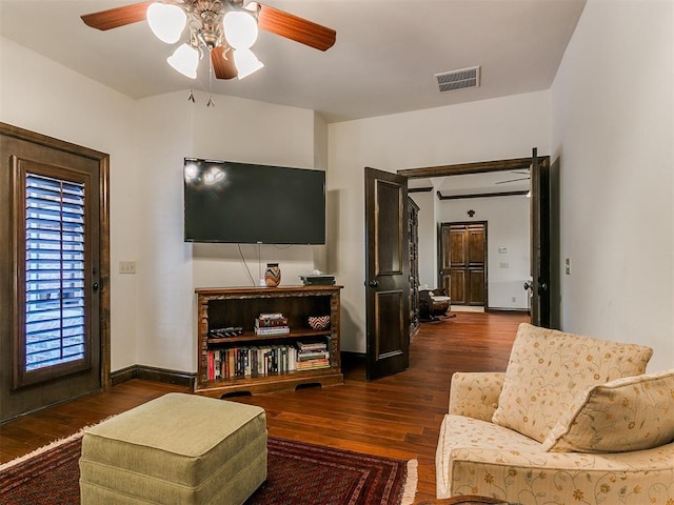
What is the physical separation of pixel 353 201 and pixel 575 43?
93.8 inches

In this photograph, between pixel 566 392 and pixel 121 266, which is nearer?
pixel 566 392

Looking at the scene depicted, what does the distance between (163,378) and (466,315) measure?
20.1 ft

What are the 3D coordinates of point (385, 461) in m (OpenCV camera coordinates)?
(0.28, 1.18, 2.06)

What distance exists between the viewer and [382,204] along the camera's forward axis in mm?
3703

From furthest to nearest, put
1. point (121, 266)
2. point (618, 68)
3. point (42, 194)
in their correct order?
1. point (121, 266)
2. point (42, 194)
3. point (618, 68)

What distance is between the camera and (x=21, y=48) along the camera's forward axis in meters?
2.70

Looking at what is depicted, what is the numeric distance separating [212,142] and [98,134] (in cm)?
97

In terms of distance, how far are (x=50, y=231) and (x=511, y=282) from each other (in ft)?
27.5

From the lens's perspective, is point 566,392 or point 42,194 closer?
point 566,392

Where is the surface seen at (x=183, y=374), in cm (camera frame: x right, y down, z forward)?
(-142, 112, 338)

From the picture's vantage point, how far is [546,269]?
10.1ft

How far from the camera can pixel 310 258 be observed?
3.86 m

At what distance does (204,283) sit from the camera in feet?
11.3

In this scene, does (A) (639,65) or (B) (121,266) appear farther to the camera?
(B) (121,266)

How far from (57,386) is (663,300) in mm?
3900

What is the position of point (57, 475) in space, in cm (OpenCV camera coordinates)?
(-147, 117, 192)

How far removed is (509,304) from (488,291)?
1.70 ft

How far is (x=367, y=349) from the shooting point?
11.5ft

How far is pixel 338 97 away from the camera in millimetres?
3607

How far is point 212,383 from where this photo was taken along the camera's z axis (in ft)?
10.2

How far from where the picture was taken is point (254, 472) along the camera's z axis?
1729 mm

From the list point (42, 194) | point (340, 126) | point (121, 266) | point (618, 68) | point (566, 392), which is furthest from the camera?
point (340, 126)
